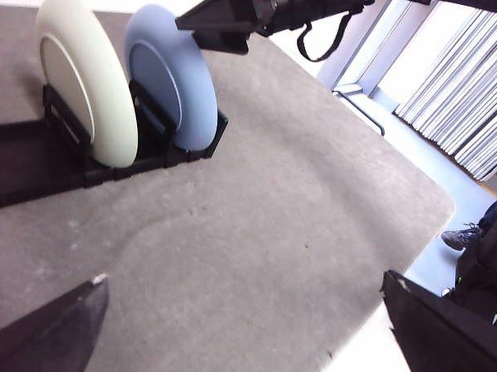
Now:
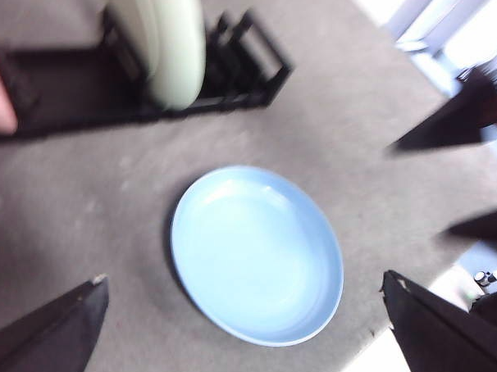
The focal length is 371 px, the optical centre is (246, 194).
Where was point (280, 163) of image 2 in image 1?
[226, 207]
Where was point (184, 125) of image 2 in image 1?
[129, 183]
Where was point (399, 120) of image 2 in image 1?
[334, 156]
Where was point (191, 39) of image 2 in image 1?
[122, 107]
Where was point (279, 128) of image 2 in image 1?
[222, 175]
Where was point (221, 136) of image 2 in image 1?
[167, 189]
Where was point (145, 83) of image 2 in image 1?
[87, 148]
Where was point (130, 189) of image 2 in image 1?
[80, 249]
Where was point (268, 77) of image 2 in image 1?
hidden
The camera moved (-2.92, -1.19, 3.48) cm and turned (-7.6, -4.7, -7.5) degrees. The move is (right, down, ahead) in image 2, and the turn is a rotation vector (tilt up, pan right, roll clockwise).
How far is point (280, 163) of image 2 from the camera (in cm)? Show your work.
Same point in image 1: (226, 207)
Lens distortion: small
Without the rotation = (226, 207) rotated by (7.6, 4.7, 7.5) degrees = (258, 157)
Shift in x = 258 - 280 = -22 px
Pixels from centre = 258 - 246 = 12 px
Depth = (focal length · move right - pixels from centre · move ahead) / shift = (371 · (-2.92) - 12 · 3.48) / (-22) = (-1083.32 - 41.76) / (-22) = -1125.08 / (-22) = 51.1 cm
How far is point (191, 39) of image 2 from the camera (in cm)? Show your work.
Same point in image 1: (122, 107)
Lens distortion: small
Without the rotation = (122, 107) rotated by (7.6, 4.7, 7.5) degrees = (166, 42)
Shift in x = 166 - 191 = -25 px
Pixels from centre = 166 - 246 = -80 px
Depth = (focal length · move right - pixels from centre · move ahead) / shift = (371 · (-2.92) - (-80) · 3.48) / (-25) = (-1083.32 - (-278.4)) / (-25) = -804.92 / (-25) = 32.2 cm
